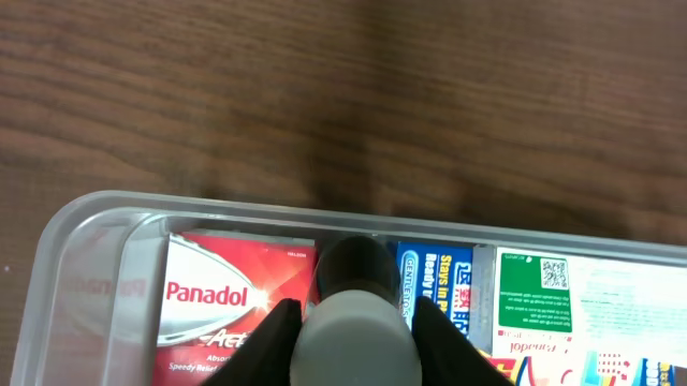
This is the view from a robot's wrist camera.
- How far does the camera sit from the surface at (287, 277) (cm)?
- 17.0 centimetres
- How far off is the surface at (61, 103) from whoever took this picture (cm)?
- 19.3 centimetres
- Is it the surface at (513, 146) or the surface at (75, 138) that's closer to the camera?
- the surface at (75, 138)
